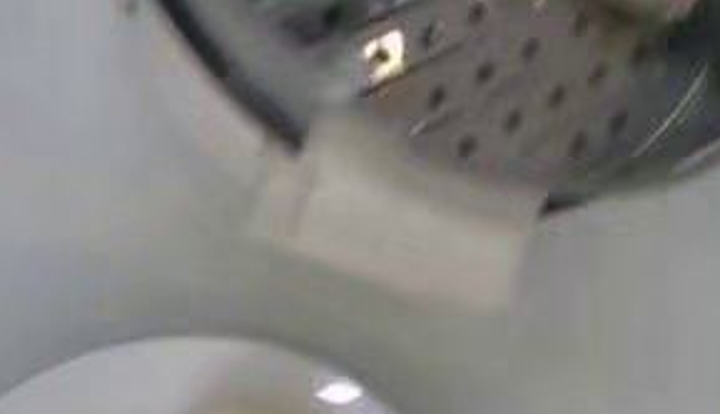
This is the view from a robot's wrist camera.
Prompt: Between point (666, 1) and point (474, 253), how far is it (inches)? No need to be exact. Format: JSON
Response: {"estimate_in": 6}

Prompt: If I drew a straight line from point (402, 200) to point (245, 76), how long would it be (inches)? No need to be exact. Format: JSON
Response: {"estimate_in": 3}

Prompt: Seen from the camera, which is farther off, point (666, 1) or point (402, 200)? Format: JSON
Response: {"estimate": "point (666, 1)"}

